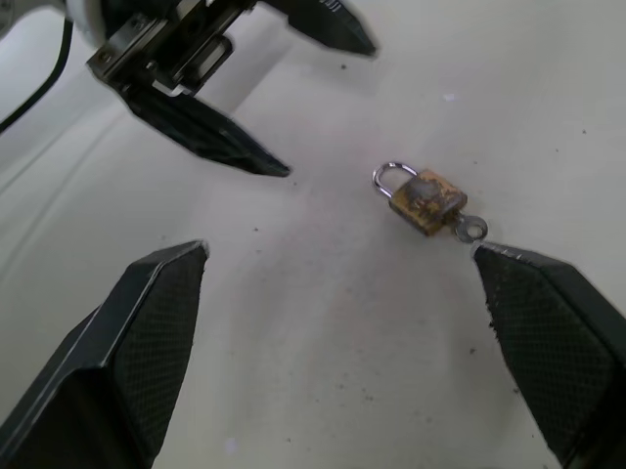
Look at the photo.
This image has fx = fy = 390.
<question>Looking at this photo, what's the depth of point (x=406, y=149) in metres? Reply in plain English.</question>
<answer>Depth: 0.167 meters.</answer>
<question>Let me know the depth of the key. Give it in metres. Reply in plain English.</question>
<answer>Maybe 0.138 meters.</answer>
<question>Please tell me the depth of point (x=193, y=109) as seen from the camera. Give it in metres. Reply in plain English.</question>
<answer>Point (x=193, y=109) sits about 0.159 meters away.</answer>
